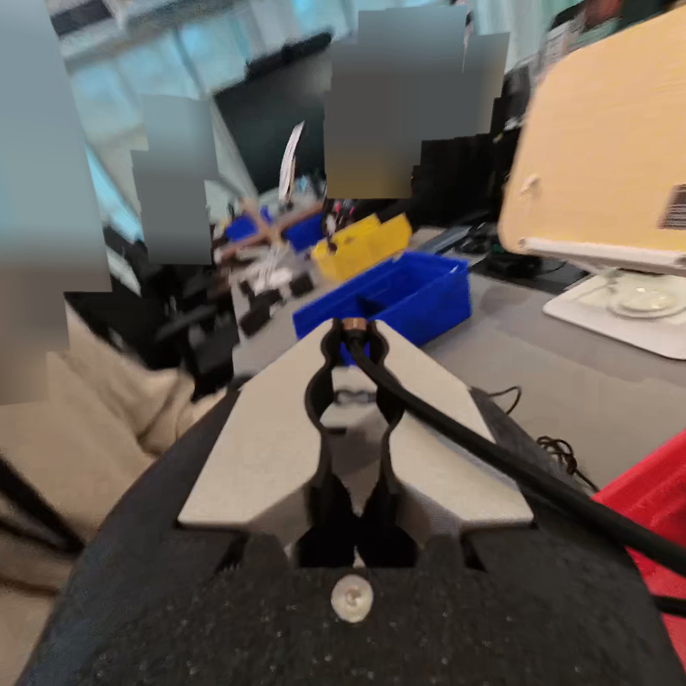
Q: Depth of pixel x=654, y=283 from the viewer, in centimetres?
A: 48.6 cm
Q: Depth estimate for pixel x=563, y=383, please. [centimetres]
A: 41.0 cm
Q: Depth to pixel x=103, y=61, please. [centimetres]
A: 425.2 cm
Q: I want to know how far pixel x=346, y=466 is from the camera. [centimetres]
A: 44.5 cm
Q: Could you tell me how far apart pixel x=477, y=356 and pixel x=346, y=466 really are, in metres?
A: 0.258 m
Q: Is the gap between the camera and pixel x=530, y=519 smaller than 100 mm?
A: yes
